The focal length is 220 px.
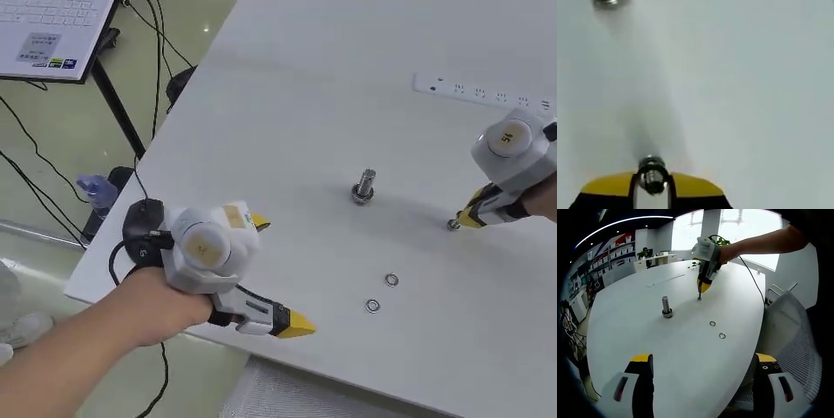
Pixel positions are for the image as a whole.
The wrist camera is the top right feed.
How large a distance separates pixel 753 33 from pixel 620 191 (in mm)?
175

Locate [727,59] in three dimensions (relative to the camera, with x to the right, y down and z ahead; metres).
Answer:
(0.029, -0.038, 0.185)

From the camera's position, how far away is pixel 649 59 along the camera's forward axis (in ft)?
0.553

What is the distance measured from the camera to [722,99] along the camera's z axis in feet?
0.587

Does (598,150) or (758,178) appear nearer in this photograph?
(598,150)

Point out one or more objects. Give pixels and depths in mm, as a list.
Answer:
- small washer (652, 174): 125 mm

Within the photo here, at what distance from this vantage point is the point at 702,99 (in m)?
0.175

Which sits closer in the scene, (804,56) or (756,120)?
(756,120)

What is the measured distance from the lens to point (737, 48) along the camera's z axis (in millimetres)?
189

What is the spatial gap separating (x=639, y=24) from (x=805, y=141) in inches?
7.50

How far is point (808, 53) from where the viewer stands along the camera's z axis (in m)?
0.211

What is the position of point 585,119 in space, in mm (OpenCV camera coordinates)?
(-83, 12, 151)

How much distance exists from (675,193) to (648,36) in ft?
0.417

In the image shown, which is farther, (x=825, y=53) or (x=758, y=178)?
(x=825, y=53)

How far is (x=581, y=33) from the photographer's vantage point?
15.7cm

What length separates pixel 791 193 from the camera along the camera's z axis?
185 millimetres

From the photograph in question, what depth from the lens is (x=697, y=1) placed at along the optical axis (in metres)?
0.186

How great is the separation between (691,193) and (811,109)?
0.166 meters
